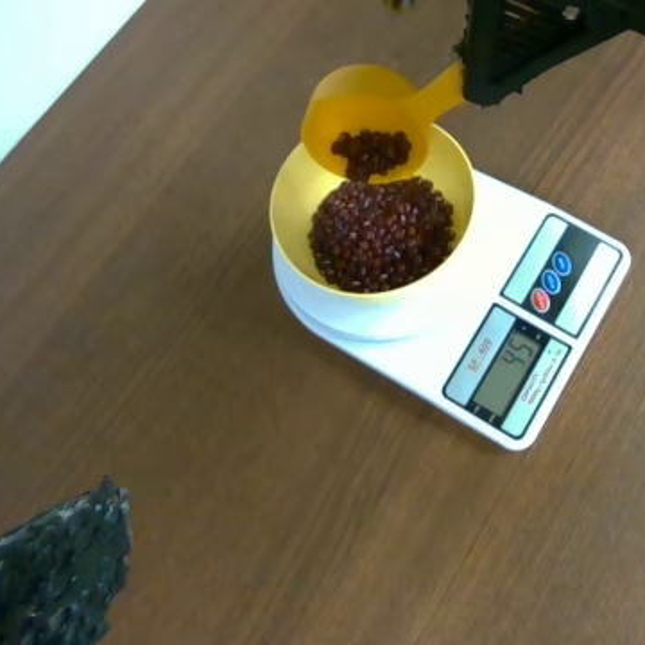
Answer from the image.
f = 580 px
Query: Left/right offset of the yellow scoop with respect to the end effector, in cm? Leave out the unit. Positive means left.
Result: +1.9
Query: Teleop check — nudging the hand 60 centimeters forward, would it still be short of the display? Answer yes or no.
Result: No
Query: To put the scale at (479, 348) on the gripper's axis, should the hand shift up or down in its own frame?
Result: down
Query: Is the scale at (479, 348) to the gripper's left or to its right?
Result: right
